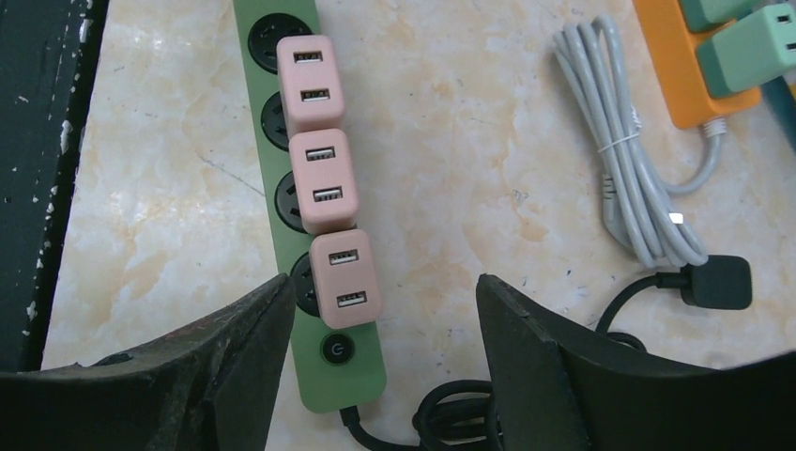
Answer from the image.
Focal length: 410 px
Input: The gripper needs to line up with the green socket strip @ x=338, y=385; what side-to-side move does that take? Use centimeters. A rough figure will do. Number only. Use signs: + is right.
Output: -3
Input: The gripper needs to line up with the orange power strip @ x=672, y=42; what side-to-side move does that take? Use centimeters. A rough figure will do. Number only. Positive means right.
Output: 21
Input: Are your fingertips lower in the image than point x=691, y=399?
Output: No
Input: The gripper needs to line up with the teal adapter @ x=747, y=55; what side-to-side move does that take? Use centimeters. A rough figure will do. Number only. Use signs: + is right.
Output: 23
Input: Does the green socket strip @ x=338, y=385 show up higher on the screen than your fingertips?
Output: No
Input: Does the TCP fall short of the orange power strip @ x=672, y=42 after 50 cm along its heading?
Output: No
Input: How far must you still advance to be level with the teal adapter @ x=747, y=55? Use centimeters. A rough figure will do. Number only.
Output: 17
